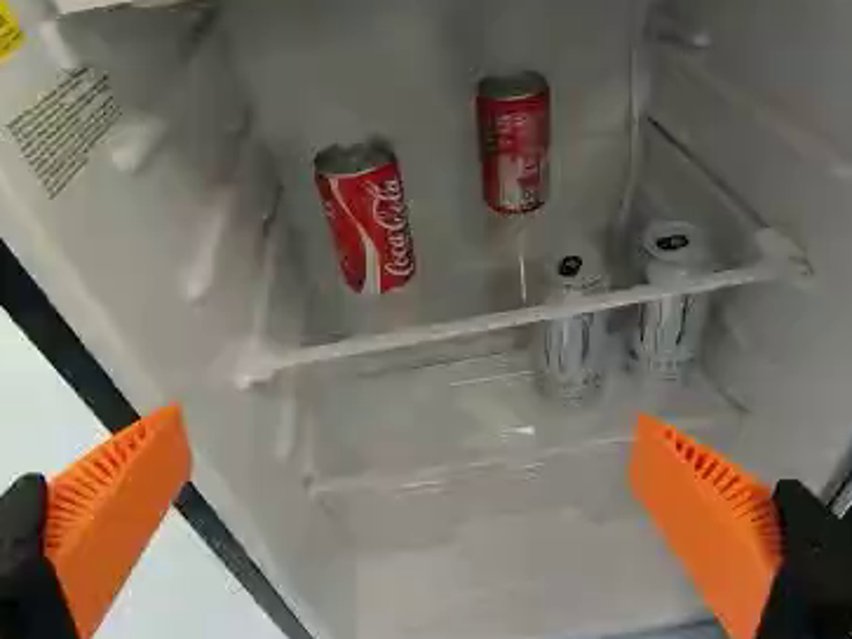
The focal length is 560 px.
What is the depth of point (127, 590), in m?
0.683
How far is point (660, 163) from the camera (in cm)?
55.0
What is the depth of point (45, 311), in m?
0.233
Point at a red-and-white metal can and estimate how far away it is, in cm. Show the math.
Location: (364, 219)
Opposite edges: (353, 143), (377, 291)
Span in the image = sqrt((377 - 353)^2 + (291 - 143)^2) = 150 px
Actual span ≈ 11.0 cm
Depth = focal length * actual span / span in the image = 560 * 11.0 / 150 = 41.1 cm
